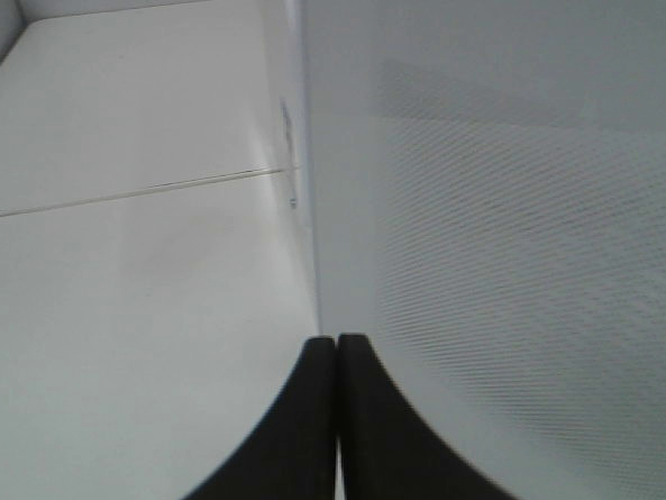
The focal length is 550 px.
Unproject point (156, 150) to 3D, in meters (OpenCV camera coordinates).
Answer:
(-0.182, -0.103, 0.570)

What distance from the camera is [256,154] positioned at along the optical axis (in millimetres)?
555

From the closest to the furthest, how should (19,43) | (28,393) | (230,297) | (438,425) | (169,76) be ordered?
(438,425)
(28,393)
(230,297)
(169,76)
(19,43)

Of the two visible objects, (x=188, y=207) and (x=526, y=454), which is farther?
(x=188, y=207)

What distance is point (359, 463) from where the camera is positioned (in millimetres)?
76

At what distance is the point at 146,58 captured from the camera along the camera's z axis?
2.513 ft

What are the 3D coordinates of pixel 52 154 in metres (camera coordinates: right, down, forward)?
(-0.291, -0.099, 0.574)

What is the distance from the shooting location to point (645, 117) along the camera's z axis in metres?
0.143

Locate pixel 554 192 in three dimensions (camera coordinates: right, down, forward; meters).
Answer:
(0.069, -0.018, 0.172)

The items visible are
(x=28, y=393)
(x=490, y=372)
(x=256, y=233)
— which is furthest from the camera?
(x=256, y=233)

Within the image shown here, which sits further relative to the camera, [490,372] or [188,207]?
[188,207]

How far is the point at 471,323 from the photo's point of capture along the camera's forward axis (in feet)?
0.771

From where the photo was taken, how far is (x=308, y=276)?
42.6cm

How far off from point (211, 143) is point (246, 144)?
0.037 m

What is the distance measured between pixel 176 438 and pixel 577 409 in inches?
8.72

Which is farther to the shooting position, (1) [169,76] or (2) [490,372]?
(1) [169,76]

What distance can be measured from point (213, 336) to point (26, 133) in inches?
15.37

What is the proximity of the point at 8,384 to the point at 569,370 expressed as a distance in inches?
13.36

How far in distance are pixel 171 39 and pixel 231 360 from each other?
24.20 inches

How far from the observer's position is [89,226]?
0.489 meters

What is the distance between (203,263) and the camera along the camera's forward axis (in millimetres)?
446

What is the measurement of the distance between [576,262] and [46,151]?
562mm

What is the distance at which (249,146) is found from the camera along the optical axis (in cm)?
56.7
